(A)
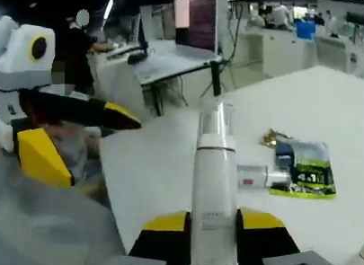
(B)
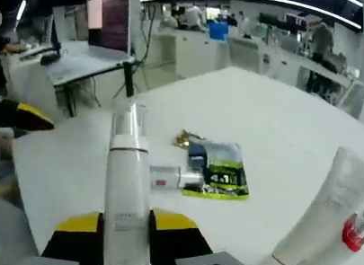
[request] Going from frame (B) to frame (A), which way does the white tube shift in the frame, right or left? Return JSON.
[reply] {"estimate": "right"}
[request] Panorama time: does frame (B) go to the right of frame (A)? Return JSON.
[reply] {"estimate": "yes"}
